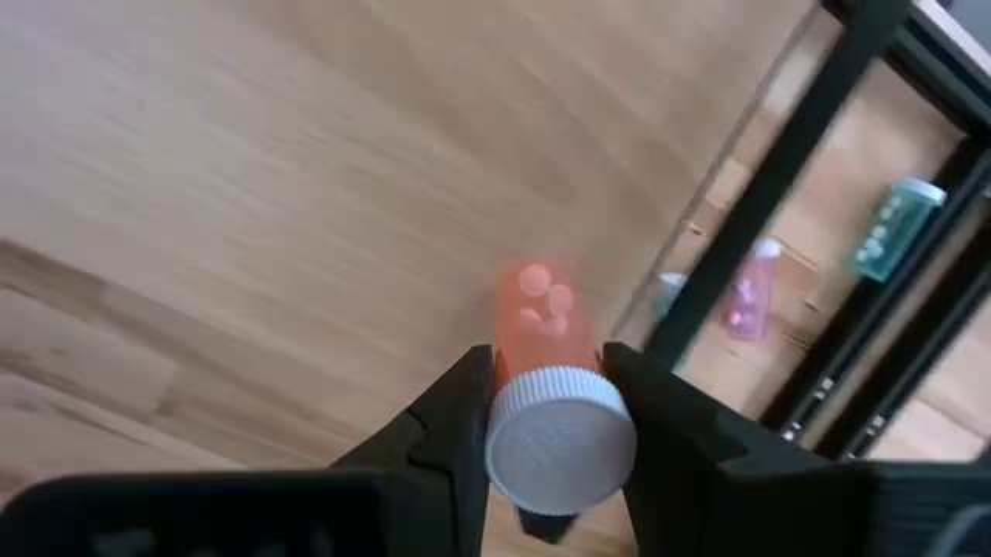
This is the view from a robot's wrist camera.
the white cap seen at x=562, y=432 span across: 0.024 m
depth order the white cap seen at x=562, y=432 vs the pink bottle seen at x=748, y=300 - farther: the pink bottle
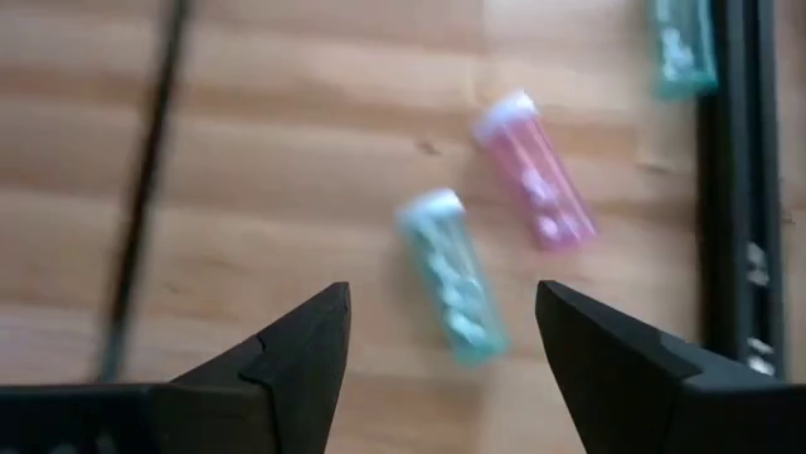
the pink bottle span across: 0.025 m
